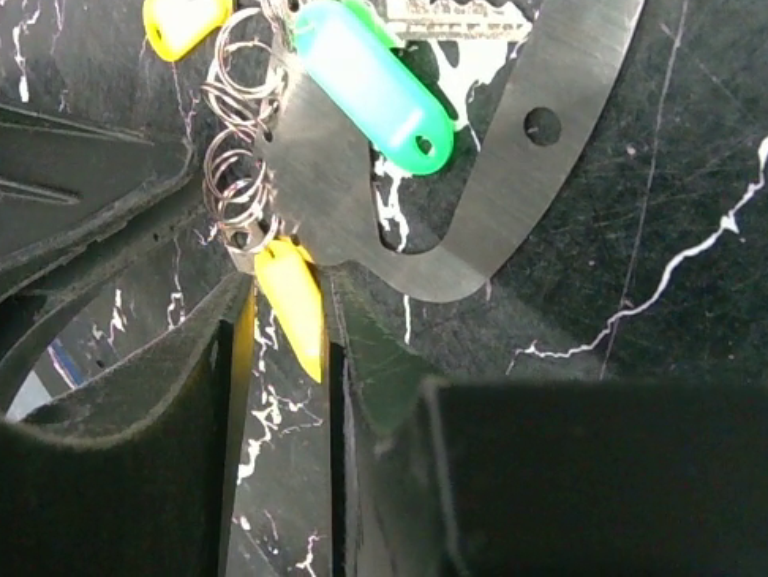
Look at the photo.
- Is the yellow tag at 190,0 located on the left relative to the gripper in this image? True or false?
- true
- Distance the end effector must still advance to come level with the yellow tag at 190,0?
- 0.094 meters in the pointing direction.
